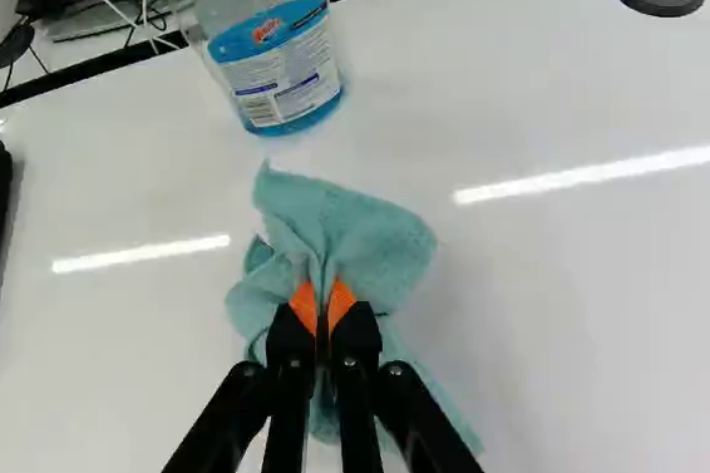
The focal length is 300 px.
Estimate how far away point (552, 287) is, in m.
0.226
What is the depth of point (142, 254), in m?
0.301
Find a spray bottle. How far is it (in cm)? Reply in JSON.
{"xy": [282, 74], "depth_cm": 24.4}
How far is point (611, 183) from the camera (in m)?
0.241
